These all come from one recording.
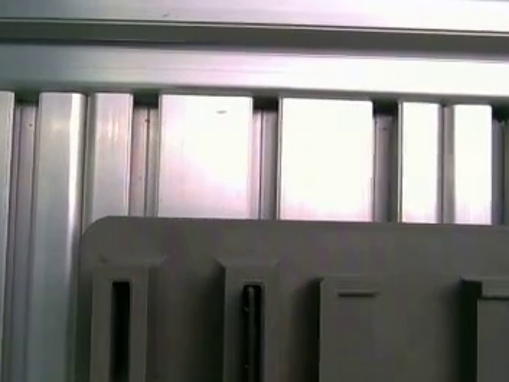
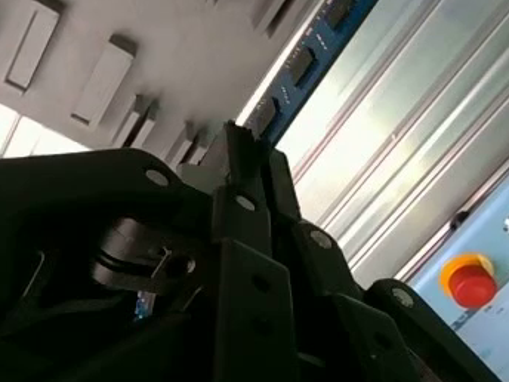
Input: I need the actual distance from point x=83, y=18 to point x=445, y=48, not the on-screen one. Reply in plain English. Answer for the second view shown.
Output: About 21.8 centimetres.
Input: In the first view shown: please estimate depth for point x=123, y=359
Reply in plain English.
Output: It's roughly 16.3 centimetres from the lens.
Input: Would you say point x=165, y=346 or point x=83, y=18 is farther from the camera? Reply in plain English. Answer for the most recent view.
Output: Point x=83, y=18 sits farther back.
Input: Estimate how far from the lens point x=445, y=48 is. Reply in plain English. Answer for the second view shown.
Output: I'd estimate 36.8 centimetres.
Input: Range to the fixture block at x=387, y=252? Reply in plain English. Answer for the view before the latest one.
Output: Looks like 18.1 centimetres.
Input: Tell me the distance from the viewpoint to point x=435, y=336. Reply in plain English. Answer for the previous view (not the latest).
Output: Depth: 18.1 centimetres.
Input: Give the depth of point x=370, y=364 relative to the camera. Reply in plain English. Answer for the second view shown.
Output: Approximately 9.2 centimetres.
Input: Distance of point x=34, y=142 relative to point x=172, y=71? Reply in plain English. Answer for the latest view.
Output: 10.6 centimetres
